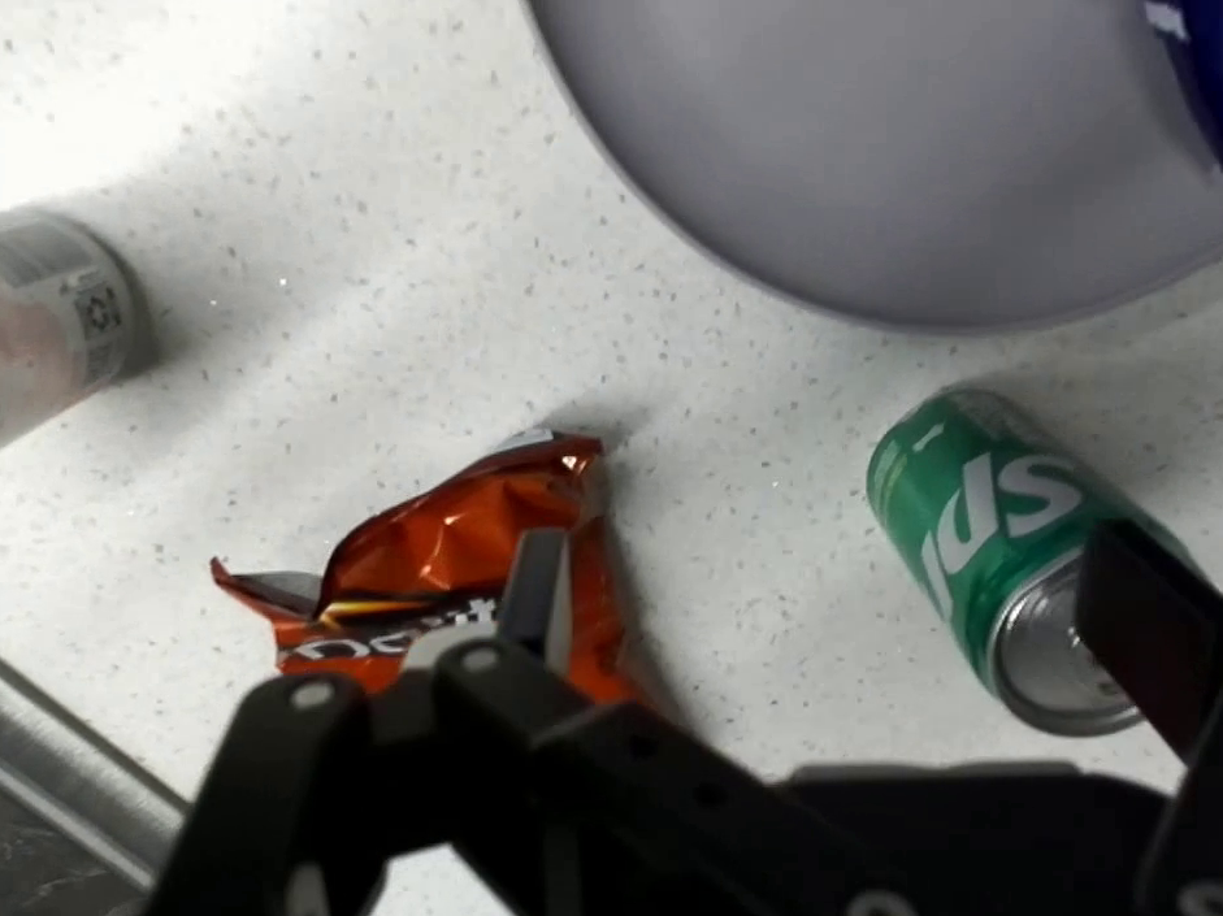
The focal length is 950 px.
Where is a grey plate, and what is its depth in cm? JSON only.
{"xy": [928, 155], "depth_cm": 27.5}
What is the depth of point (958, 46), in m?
0.265
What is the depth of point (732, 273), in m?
0.271
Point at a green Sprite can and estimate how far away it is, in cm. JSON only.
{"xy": [985, 499], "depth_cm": 24.1}
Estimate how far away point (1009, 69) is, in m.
0.268
